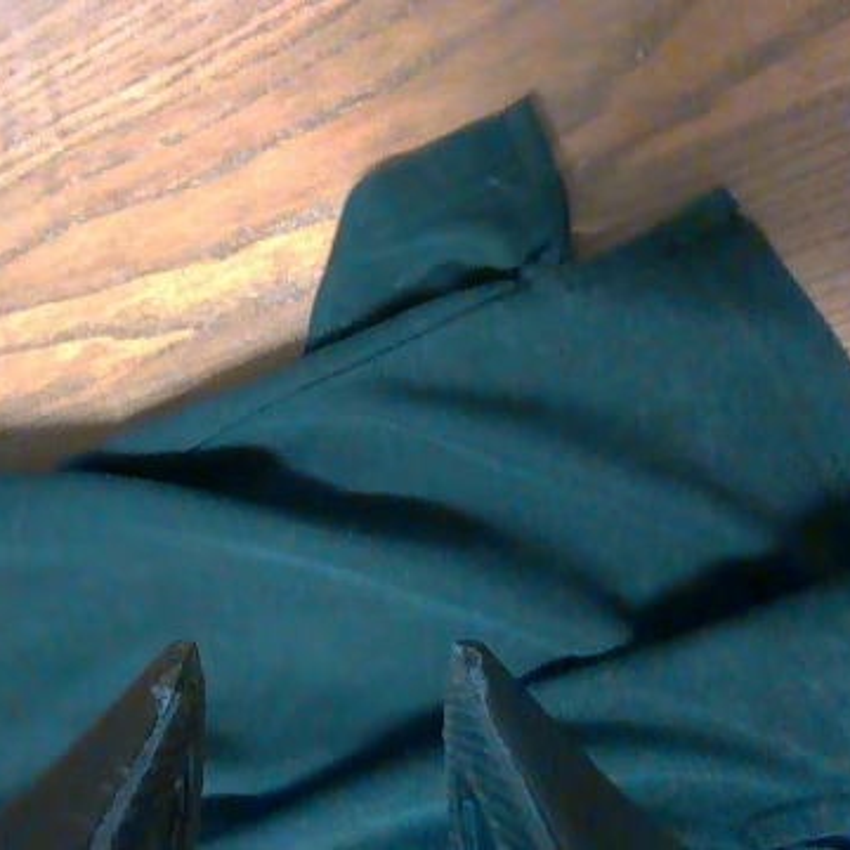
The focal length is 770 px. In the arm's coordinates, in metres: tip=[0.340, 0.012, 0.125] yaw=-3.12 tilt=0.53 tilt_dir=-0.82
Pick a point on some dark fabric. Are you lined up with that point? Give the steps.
Dark fabric: at (565, 463)
Where the gripper would land: (494, 529)
Error right in the image ≈ 0.018 m
Error up in the image ≈ 0.020 m
Image right, in the arm's axes = (cos(yaw), sin(yaw)) = (cos(-3.12), sin(-3.12)) = (-1.000, -0.022)
Image up, in the arm's axes = (-sin(yaw), cos(yaw)) = (0.022, -1.000)
Move = error right × image right + error up × image up = 0.018 × (-1.000, -0.022) + 0.020 × (0.022, -1.000) = (-0.018, -0.020) m
Goal = tip + move = (0.340, 0.012) + (-0.018, -0.020) = (0.322, -0.008) m
Distance to move = √((-0.018)² + (-0.020)²) = 0.027 m
Lined up (within 0.02 m)? 0.027 ≥ 0.02, so no
